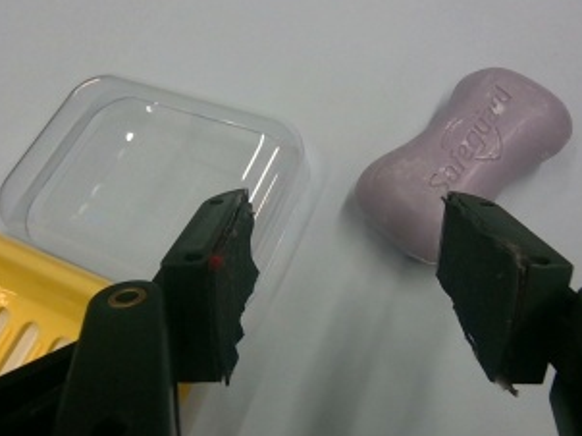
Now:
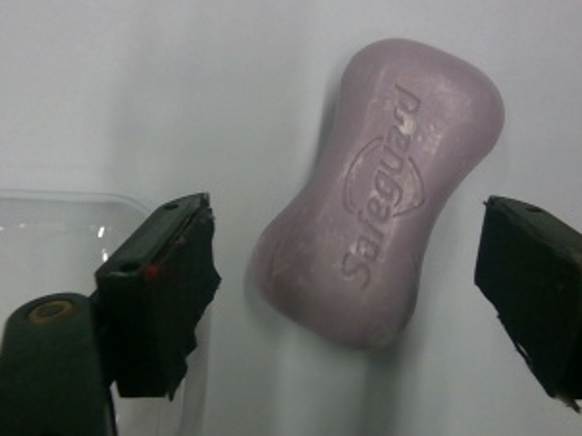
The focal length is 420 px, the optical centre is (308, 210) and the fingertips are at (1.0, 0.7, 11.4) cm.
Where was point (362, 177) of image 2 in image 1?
[458, 131]
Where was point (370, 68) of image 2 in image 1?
[480, 75]
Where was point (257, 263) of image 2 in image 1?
[369, 171]
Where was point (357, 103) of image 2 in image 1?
[465, 92]
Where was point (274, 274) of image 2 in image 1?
[378, 177]
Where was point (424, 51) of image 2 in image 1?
[521, 76]
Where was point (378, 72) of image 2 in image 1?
[485, 76]
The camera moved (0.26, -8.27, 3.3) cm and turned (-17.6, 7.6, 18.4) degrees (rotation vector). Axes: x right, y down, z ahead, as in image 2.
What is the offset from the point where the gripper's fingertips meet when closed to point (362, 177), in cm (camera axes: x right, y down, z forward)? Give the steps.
Same point in image 1: (458, 131)
Lens distortion: small
Corrected for the turn = (458, 131) rotated by (17.6, -7.6, -18.4) degrees = (356, -49)
Disparity in y = -49 - 177 = -226 px
Pixels from centre = -49 - 210 = -259 px
Depth = (focal length * move down - pixels from centre * move ahead) / disparity = (420 * (-8.27) - (-259) * 3.3) / (-226) = (-3473.4 - (-854.7)) / (-226) = -2618.7 / (-226) = 11.6 cm
Right of the camera = (x - centre x) * depth / focal length = (362 - 308) * 11.6 / 420 = 1.5 cm
Down from the camera = (y - centre y) * depth / focal length = (177 - 210) * 11.6 / 420 = -0.9 cm
Offset = (right, down, depth) - fingertips = (1.5, -0.9, 11.6) - (1.0, 0.7, 11.4) = (0.5, -1.6, 0.2) cm
Would closing now pinch that exact spot? maybe
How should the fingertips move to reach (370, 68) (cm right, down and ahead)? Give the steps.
Same point in image 1: (480, 75)
Lens distortion: small
Corrected for the turn = (480, 75) rotated by (17.6, -7.6, -18.4) degrees = (364, -126)
Disparity in y = -126 - 68 = -194 px
Pixels from centre = -126 - 210 = -336 px
Depth = (focal length * move down - pixels from centre * move ahead) / disparity = (420 * (-8.27) - (-336) * 3.3) / (-194) = (-3473.4 - (-1108.8)) / (-194) = -2364.6 / (-194) = 12.2 cm
Right of the camera = (x - centre x) * depth / focal length = (370 - 308) * 12.2 / 420 = 1.8 cm
Down from the camera = (y - centre y) * depth / focal length = (68 - 210) * 12.2 / 420 = -4.1 cm
Offset = (right, down, depth) - fingertips = (1.8, -4.1, 12.2) - (1.0, 0.7, 11.4) = (0.8, -4.8, 0.8) cm
Would closing now pinch that exact spot? no
